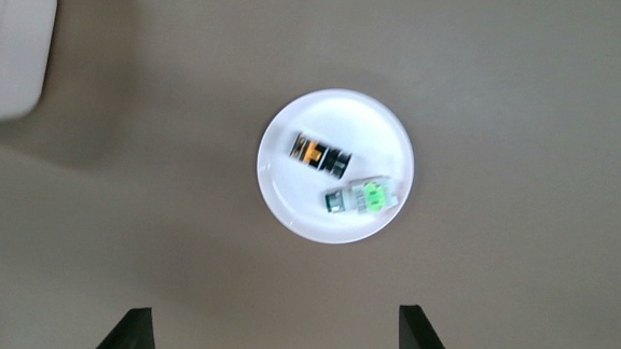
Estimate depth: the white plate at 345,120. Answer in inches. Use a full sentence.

The estimated depth of the white plate at 345,120 from the camera is 19.4 in.

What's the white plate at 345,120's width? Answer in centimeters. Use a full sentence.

Measured across, the white plate at 345,120 comes to 18.4 cm.

